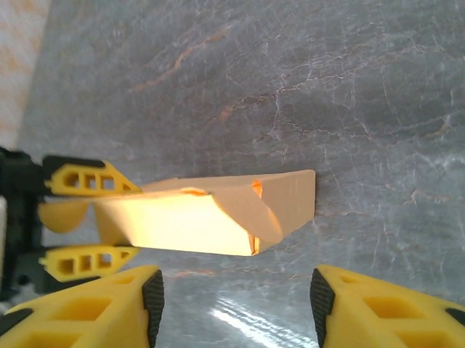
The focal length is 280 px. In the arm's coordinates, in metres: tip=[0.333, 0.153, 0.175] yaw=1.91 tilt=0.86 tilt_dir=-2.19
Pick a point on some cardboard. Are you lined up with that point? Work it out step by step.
Cardboard: at (228, 215)
Going straight down, the gripper lands at: (348, 252)
Offset right in the picture ≈ -0.020 m
Offset up in the picture ≈ 0.023 m
Picture right, in the arm's axes = (cos(yaw), sin(yaw)) = (cos(1.91), sin(1.91)) = (-0.333, 0.943)
Picture up, in the arm's axes = (-sin(yaw), cos(yaw)) = (-0.943, -0.333)
Move = offset right × picture right + offset up × picture up = -0.020 × (-0.333, 0.943) + 0.023 × (-0.943, -0.333) = (-0.015, -0.027) m
New position = tip + move = (0.333, 0.153) + (-0.015, -0.027) = (0.318, 0.126) m
Length of the move = √((-0.015)² + (-0.027)²) = 0.031 m
Lined up (within 0.02 m)? 0.031 ≥ 0.02, so no
